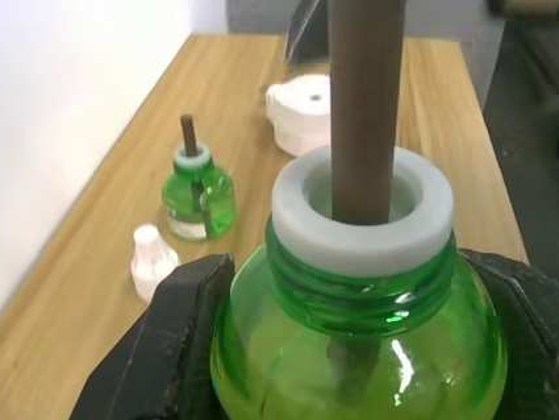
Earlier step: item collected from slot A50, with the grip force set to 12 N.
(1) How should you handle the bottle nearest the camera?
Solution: Keep it upright and grip it gently so that the liquid doesn't spill and the stick in its neck isn't knocked.
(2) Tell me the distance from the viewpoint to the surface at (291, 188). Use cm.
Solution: about 6.9 centimetres
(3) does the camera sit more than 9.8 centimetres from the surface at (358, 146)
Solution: no
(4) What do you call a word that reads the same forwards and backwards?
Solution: A word that reads the same in both directions is called a palindrome.
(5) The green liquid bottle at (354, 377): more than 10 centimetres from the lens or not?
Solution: no
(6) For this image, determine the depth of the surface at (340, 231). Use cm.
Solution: about 6.1 centimetres
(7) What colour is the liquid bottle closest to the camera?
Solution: It is green.
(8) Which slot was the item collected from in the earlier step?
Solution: The item was collected from slot A50.
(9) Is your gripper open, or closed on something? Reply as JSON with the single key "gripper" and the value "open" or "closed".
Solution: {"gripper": "closed"}
